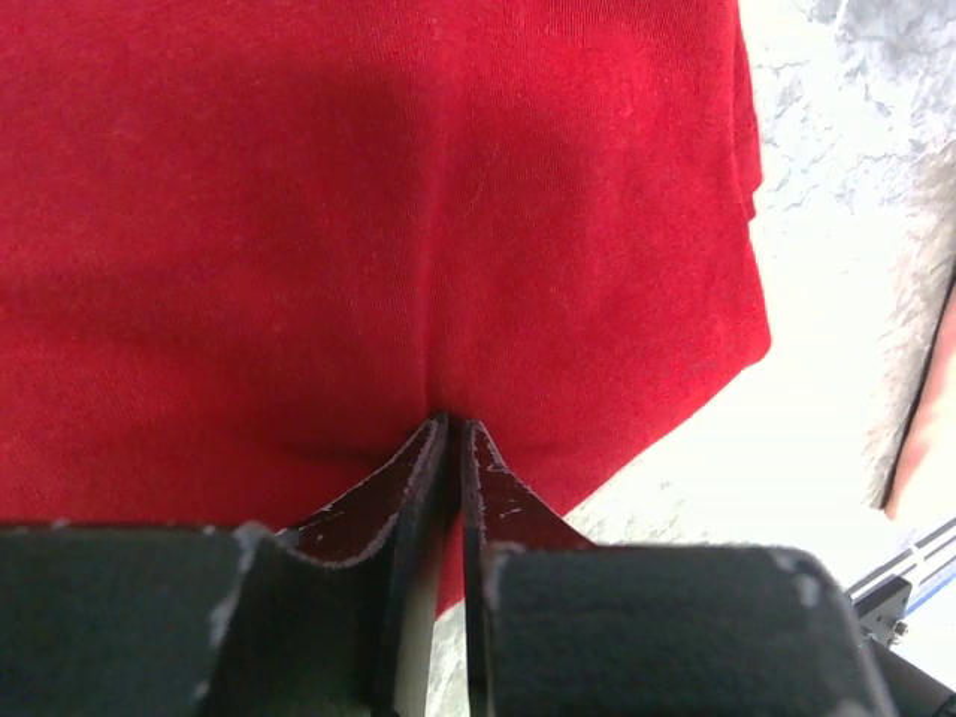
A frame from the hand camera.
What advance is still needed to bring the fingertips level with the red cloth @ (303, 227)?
0.016 metres
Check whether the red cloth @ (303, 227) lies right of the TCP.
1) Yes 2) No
2
